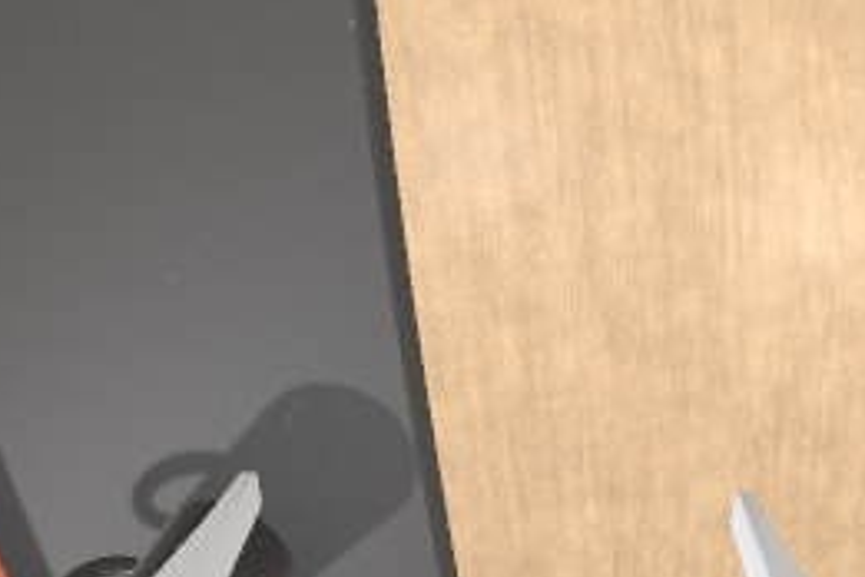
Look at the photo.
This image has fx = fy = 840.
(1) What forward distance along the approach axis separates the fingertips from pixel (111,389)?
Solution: Approx. 15.9 centimeters.
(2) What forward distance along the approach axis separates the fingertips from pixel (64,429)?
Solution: Approx. 16.1 centimeters.
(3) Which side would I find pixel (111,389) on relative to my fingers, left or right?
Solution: Left.
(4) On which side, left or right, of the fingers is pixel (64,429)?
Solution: Left.
